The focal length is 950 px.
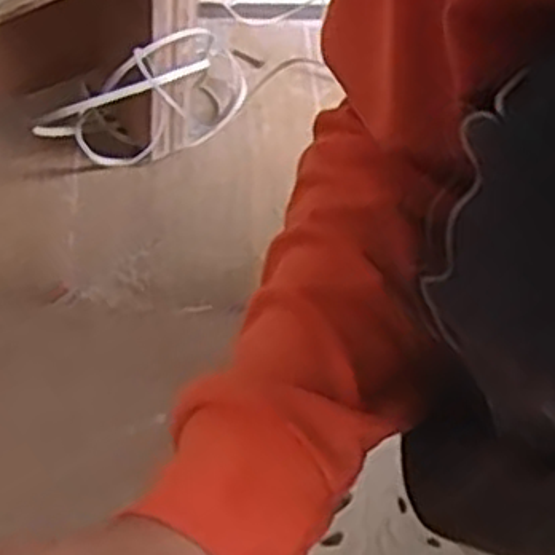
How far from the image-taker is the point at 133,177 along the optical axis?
73.9 centimetres

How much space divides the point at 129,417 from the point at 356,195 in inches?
11.35

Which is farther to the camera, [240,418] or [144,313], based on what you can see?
[144,313]

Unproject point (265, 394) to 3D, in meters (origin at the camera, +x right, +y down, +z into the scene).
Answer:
(-0.004, 0.037, 0.302)

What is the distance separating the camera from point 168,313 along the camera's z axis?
2.161ft

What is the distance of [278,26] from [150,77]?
0.783ft

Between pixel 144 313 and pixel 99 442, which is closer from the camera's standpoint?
pixel 99 442

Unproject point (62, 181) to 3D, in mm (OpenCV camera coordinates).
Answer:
(-169, -76, 730)

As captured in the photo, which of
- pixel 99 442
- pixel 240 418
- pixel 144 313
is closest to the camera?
pixel 240 418

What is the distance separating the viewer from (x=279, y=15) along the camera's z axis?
856 millimetres

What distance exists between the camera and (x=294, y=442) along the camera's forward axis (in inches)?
11.80

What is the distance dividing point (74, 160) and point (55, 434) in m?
0.259

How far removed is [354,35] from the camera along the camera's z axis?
0.350 m

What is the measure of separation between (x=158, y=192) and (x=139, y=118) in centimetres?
7.0

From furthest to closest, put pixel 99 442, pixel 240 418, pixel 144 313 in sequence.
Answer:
pixel 144 313 > pixel 99 442 > pixel 240 418

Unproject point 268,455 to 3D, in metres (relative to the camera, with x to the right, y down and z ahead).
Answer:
(-0.003, 0.054, 0.292)

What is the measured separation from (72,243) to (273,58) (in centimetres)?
26.6

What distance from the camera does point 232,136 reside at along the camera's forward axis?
0.771 meters

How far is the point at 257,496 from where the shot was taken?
284 mm

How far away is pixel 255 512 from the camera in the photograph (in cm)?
28.1

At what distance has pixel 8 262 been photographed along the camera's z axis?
0.665 meters

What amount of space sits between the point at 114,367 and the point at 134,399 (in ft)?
0.091
